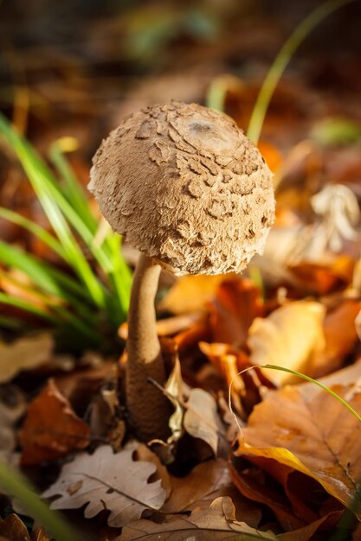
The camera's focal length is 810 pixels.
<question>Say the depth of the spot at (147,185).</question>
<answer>I'd estimate 30.2 centimetres.</answer>
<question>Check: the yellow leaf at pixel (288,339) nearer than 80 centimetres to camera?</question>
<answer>yes</answer>
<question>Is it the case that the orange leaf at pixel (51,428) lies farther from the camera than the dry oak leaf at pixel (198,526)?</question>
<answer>yes</answer>
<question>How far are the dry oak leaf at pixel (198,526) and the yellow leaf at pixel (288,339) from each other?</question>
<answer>Best guess: 11.3 centimetres.</answer>
